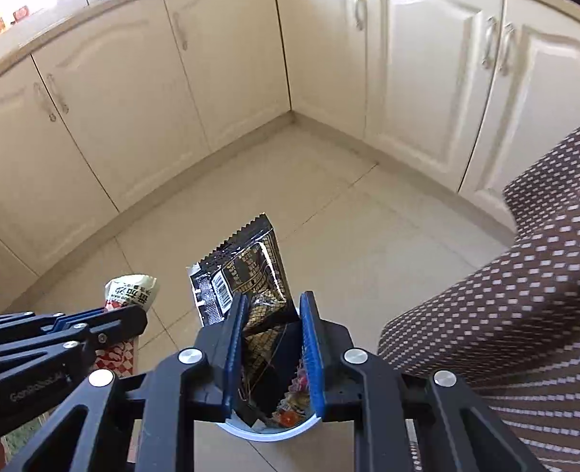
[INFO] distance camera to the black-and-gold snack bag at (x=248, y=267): 5.4 in
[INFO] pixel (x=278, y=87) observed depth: 44.8 in
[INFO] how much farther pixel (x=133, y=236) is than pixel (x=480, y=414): 37.0 in
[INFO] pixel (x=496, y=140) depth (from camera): 24.8 in
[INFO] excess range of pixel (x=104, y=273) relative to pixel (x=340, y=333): 31.8 in
